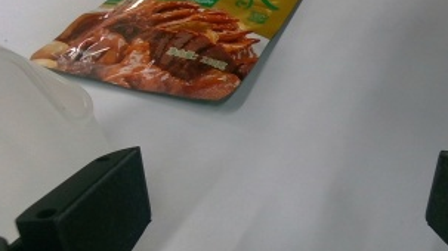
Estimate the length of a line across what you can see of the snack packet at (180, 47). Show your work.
Actual span ≈ 16.8 cm
Opposite edges: (42, 47), (263, 47)
Span in pixels = 263 - 42 = 221 px
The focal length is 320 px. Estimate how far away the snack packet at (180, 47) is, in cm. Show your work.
Depth = focal length * actual span / span in pixels = 320 * 16.8 / 221 = 24.3 cm
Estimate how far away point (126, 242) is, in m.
0.08
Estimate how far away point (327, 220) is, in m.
0.15
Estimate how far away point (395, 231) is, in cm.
14.8
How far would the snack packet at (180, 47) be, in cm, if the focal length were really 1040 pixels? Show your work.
Depth = focal length * actual span / span in pixels = 1040 * 16.8 / 221 = 79.1 cm
